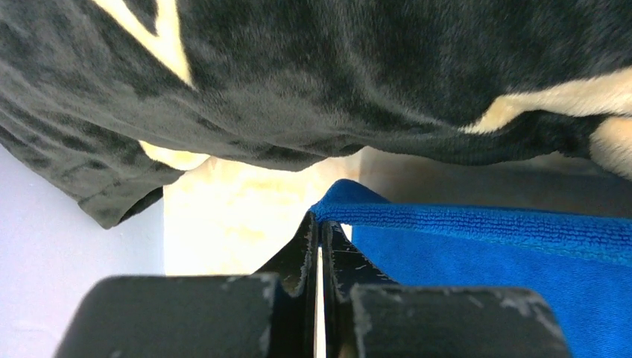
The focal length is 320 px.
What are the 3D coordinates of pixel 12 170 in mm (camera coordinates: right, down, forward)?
(-290, -8, 299)

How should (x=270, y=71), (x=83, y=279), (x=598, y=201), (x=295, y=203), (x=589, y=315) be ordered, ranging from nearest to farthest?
1. (x=270, y=71)
2. (x=589, y=315)
3. (x=598, y=201)
4. (x=295, y=203)
5. (x=83, y=279)

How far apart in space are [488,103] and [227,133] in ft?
0.433

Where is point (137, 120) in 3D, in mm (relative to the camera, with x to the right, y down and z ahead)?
(-103, -33, 179)

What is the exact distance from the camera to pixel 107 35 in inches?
4.99

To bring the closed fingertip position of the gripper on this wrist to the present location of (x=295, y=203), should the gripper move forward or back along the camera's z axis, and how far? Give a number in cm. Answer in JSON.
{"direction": "forward", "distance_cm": 15.2}

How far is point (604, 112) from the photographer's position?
125mm

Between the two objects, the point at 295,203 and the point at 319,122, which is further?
the point at 295,203

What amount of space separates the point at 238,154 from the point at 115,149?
11.1 cm

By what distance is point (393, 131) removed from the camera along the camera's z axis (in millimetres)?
147

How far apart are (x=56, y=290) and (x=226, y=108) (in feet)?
1.088

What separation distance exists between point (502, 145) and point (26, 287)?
42.6 cm

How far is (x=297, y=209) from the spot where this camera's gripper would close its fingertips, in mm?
153

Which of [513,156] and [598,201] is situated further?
[598,201]

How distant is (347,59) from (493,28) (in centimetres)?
4.5

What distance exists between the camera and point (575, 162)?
20.5 centimetres

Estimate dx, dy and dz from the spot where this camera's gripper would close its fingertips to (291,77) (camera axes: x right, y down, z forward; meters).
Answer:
(-0.011, -0.059, -0.024)

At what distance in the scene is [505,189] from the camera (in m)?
0.224

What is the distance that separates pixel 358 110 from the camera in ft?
0.448

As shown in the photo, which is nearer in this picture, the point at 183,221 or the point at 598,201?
the point at 598,201

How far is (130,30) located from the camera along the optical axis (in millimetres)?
123

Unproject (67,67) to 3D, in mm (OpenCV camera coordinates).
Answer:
(-116, -51, 145)

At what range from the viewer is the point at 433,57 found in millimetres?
102

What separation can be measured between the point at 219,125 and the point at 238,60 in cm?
5.3

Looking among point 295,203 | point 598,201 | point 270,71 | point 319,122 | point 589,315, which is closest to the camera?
point 270,71

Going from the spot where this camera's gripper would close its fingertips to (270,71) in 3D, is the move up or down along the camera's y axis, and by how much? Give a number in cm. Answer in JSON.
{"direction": "up", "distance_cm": 6.1}

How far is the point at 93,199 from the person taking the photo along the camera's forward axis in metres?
0.323
